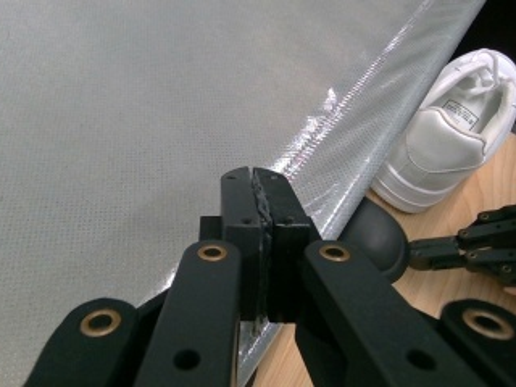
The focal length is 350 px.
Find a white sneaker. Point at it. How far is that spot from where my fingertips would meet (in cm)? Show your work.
Where the fingertips would meet: at (247, 199), depth ≈ 11.2 cm
White sneaker: at (482, 70), depth ≈ 34.5 cm
Ahead = object depth − fingertip depth = 34.5 − 11.2 = 23.3 cm
Right of the fingertips ≈ 25.5 cm
Down from the fingertips ≈ -12.5 cm
Straight-line distance = √(ahead² + right² + down²) = √(23.3² + 25.5² + (-12.5)²) = 36.7 cm
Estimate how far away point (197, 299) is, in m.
0.06
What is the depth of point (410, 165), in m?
0.32
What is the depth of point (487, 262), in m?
0.28
